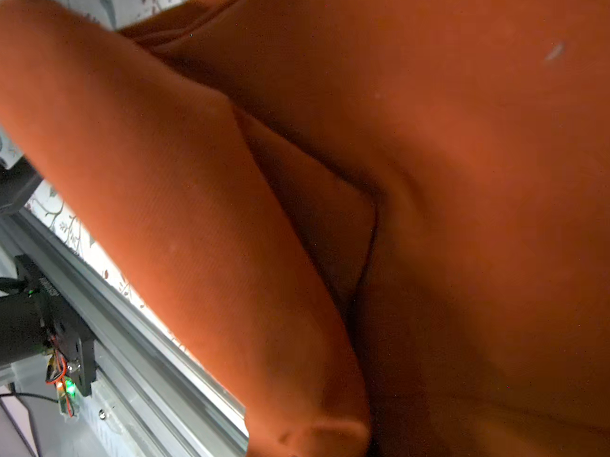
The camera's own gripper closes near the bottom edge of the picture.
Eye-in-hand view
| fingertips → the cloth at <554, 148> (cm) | 9 |
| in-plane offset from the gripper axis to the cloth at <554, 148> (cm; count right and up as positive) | 4, 8 |
